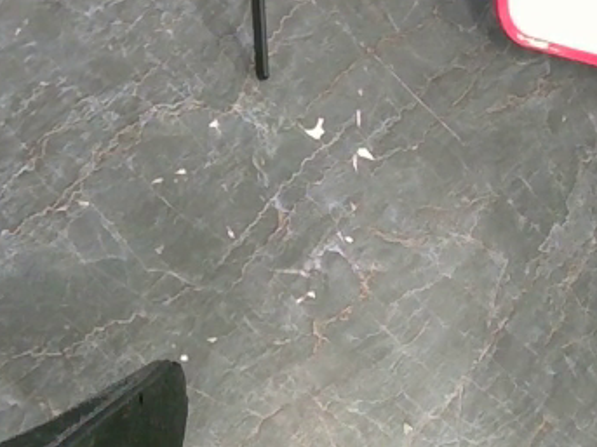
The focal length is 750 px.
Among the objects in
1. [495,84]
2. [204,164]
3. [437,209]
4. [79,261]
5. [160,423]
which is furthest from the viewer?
[495,84]

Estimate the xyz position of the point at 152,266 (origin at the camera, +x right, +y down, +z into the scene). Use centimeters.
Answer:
(-5.7, 1.8, 31.4)

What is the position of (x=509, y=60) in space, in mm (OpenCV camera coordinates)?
(112, -87, 394)

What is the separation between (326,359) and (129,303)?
0.085 meters

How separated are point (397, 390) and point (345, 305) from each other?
0.149ft

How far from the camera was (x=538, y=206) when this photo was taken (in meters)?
0.380

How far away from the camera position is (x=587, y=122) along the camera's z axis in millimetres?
402

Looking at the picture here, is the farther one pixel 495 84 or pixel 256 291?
pixel 495 84

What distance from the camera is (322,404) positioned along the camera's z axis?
321mm

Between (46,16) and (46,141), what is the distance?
5.2 cm

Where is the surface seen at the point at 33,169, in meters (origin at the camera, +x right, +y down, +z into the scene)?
(-0.100, -0.020, 0.309)

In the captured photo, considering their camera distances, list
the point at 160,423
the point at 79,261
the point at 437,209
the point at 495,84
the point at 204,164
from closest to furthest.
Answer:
the point at 160,423, the point at 79,261, the point at 204,164, the point at 437,209, the point at 495,84

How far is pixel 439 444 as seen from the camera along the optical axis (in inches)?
13.14

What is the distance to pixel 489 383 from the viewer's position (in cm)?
34.8

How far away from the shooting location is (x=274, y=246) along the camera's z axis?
13.04 inches

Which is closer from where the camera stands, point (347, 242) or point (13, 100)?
point (13, 100)

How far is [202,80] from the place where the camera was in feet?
1.111

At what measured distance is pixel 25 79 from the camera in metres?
0.316

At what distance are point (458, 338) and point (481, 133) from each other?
106 millimetres

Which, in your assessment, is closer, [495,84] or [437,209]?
[437,209]

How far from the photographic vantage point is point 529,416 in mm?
351

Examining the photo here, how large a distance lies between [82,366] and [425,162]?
0.179 m

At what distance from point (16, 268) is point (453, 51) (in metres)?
0.229
